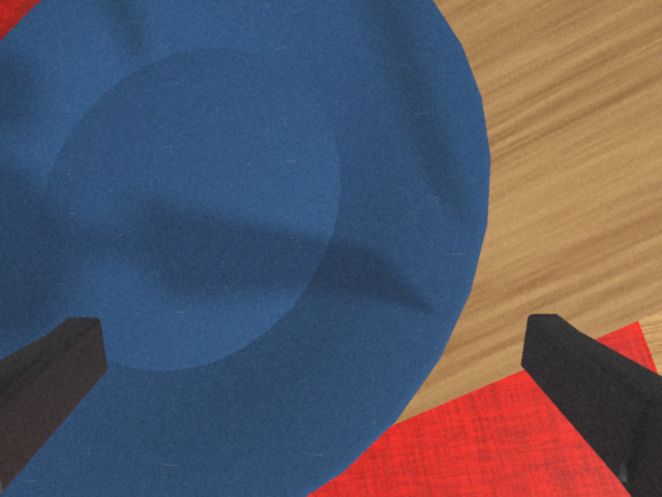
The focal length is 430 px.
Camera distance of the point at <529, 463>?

~14.1 centimeters

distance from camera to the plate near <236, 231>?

~18.3 centimeters

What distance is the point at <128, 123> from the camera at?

~21.1 centimeters

